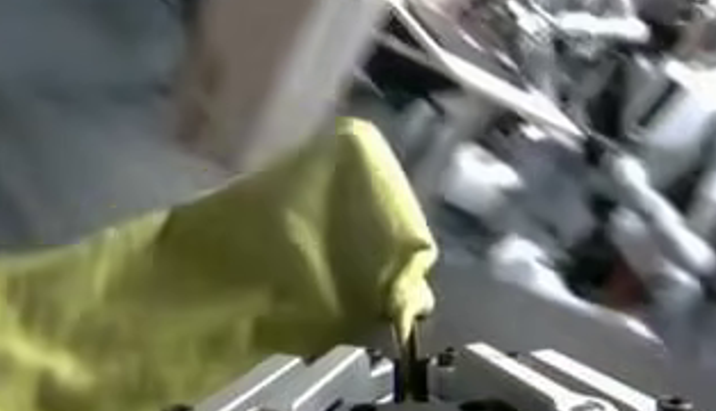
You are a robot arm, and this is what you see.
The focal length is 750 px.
### The surface at x=1, y=176 and the surface at x=126, y=192: distance?
7.2 cm.

### What's the camera depth reading for the surface at x=126, y=192?
44.1 cm.

### What depth does the camera see the surface at x=121, y=158 at?
46.5 cm.

### Determine whether the surface at x=92, y=192 is positioned at a distance of less than 18 cm from the camera.
No.

### What distance separates the surface at x=1, y=176 from the camera?
38.9 cm.

### nearer the camera? the surface at x=710, y=391 or the surface at x=7, y=135
The surface at x=7, y=135.

